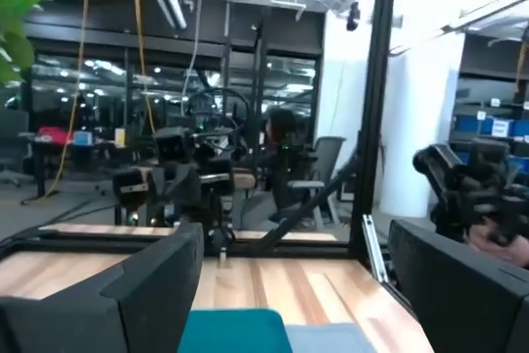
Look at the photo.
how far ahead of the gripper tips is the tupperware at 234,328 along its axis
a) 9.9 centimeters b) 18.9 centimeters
b)
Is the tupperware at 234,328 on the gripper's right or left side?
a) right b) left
b)
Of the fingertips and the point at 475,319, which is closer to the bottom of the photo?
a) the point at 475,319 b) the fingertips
a)
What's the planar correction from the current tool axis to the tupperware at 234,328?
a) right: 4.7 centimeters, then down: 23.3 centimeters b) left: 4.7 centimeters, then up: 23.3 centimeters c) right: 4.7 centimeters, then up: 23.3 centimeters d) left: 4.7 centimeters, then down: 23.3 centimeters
d)
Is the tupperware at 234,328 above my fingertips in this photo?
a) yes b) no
b)
